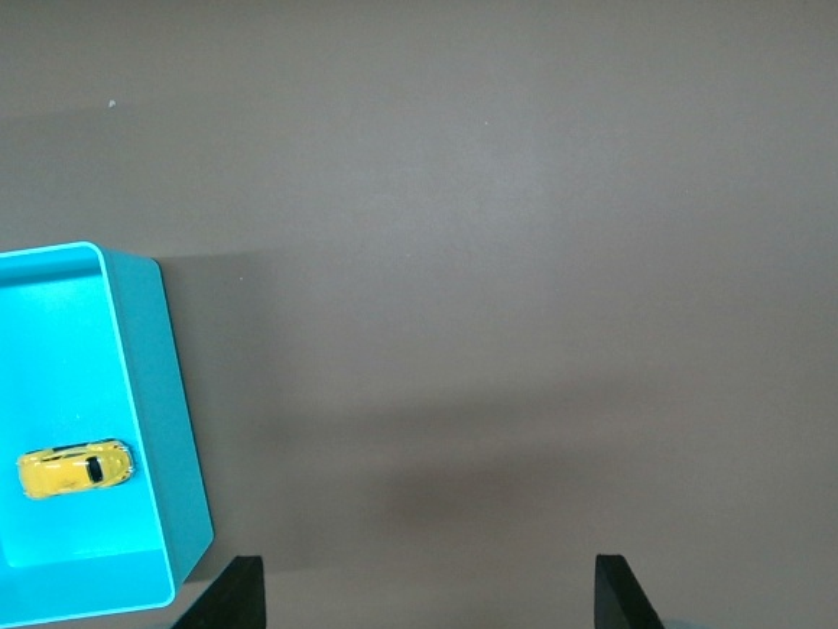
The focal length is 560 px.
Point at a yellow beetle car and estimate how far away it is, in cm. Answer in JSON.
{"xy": [101, 463], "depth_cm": 54.5}
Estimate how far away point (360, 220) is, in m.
0.55
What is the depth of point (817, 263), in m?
0.56
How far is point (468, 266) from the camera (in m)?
0.55
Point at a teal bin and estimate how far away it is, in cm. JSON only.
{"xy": [88, 353], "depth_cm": 56.0}
